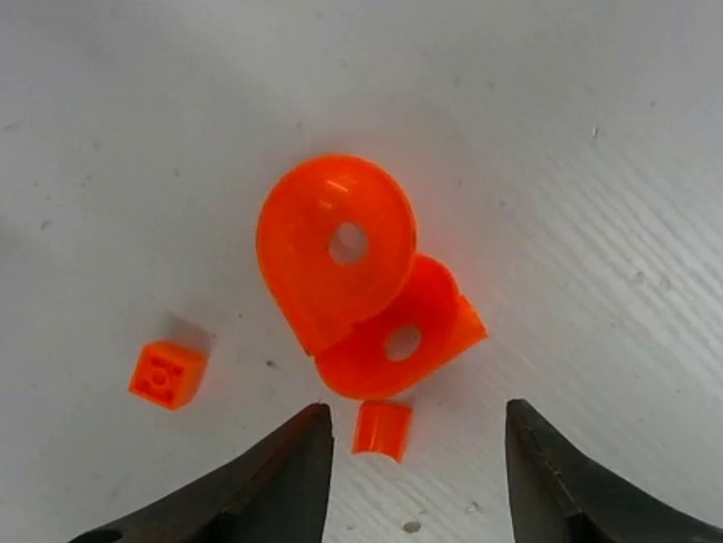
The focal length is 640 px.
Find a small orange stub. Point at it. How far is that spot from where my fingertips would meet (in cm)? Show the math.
Where the fingertips would meet: pixel (418, 416), depth ≈ 14.9 cm
Small orange stub: pixel (382, 427), depth ≈ 19.8 cm
Ahead = object depth - fingertip depth = 19.8 - 14.9 = 4.9 cm
Right of the fingertips ≈ -1.3 cm
Down from the fingertips ≈ 1.0 cm
Total distance = √(ahead² + right² + down²) = √(4.9² + (-1.3)² + 1.0²) = 5.2 cm
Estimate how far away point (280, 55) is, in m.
0.191
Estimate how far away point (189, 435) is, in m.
0.209
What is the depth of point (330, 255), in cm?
18.9
